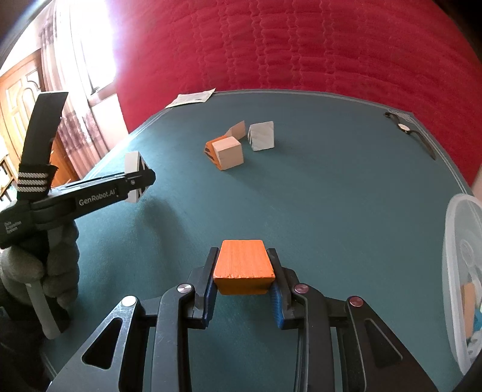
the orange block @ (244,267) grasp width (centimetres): 3
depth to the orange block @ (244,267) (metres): 0.09
